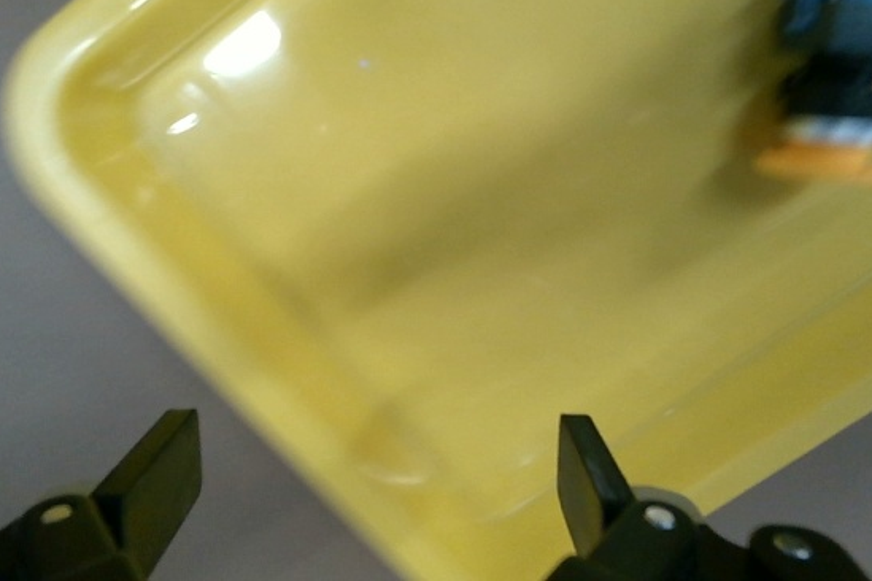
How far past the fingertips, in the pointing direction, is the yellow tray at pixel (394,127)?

Estimated 2.2 in.

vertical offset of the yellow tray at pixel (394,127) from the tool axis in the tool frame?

Shift 3.1 in up.

